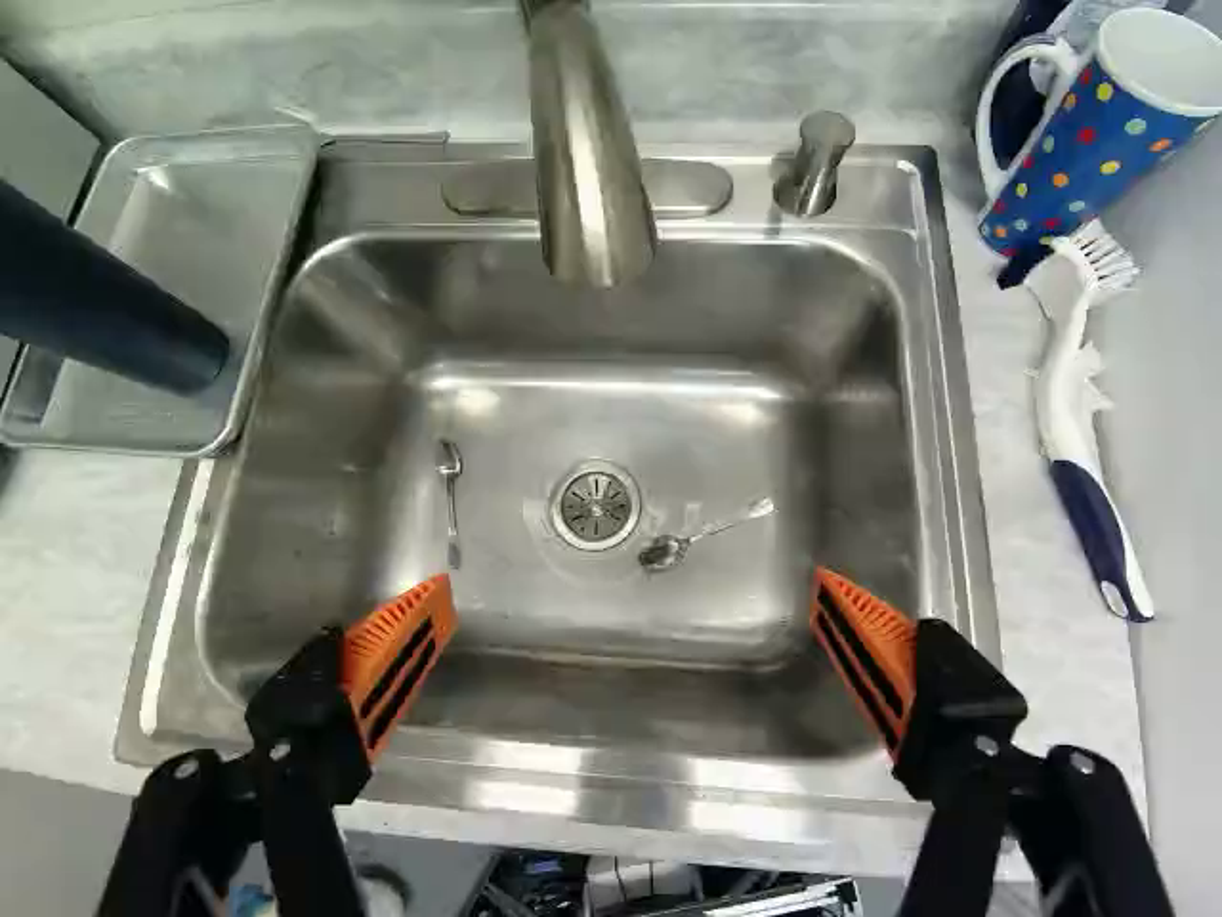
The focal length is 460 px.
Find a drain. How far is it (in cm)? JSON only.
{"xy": [594, 507], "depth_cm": 57.6}
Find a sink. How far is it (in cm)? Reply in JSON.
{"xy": [316, 516], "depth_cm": 43.9}
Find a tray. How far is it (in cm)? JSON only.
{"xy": [186, 176], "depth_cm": 44.2}
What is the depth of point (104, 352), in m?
0.315
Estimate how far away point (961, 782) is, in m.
0.096
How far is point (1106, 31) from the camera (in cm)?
25.0
